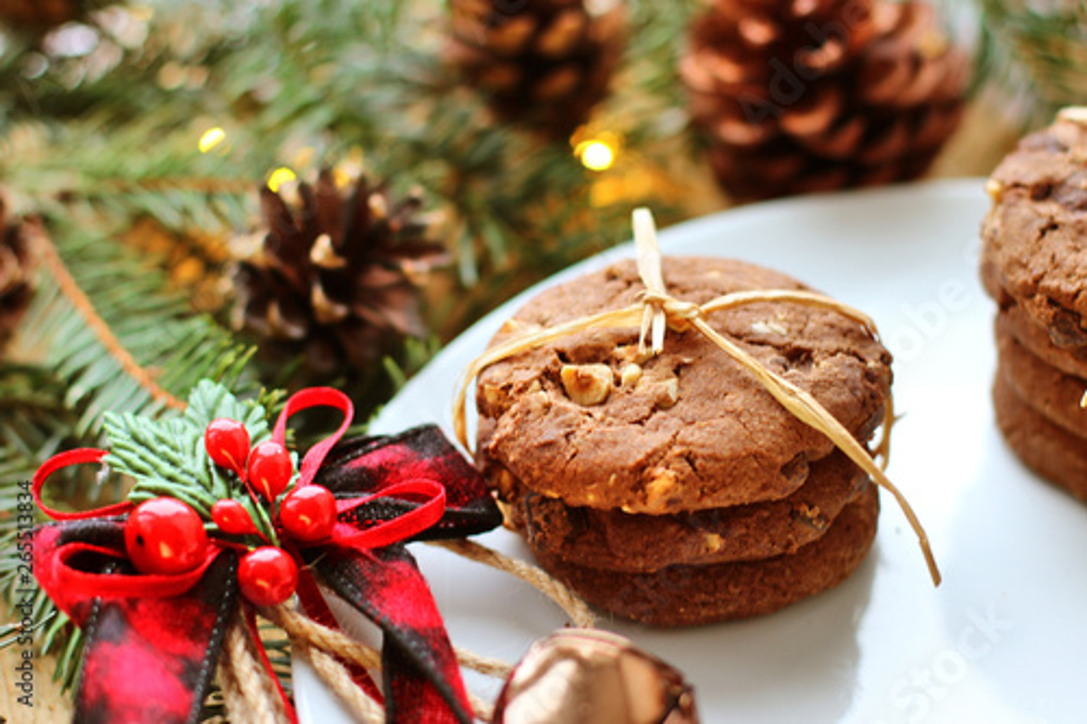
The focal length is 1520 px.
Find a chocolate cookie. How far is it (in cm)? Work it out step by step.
Pixel: (672, 394)
Edges: (485, 416), (890, 372)
Apparent size = √((890 - 485)² + (416 - 372)²) = 407 px
Real size ≈ 6.9 cm
Distance = focal length × real size / apparent size = 1520 × 6.9 / 407 = 25.8 cm
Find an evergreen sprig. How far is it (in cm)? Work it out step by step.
Pixel: (185, 453)
Edges: (109, 442), (296, 466)
Apparent size = √((296 - 109)² + (466 - 442)²) = 189 px
Real size ≈ 3.1 cm
Distance = focal length × real size / apparent size = 1520 × 3.1 / 189 = 24.9 cm
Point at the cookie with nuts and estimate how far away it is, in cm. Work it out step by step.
Pixel: (690, 531)
Edges: (529, 540), (868, 483)
Apparent size = √((868 - 529)² + (540 - 483)²) = 344 px
Real size ≈ 5.7 cm
Distance = focal length × real size / apparent size = 1520 × 5.7 / 344 = 25.2 cm
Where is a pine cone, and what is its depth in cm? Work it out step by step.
Pixel: (338, 275)
Edges: (261, 335), (420, 205)
Apparent size = √((420 - 261)² + (335 - 205)²) = 205 px
Real size ≈ 4.1 cm
Distance = focal length × real size / apparent size = 1520 × 4.1 / 205 = 30.4 cm
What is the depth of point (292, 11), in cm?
37.7
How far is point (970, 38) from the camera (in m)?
0.37
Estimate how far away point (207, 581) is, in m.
0.24
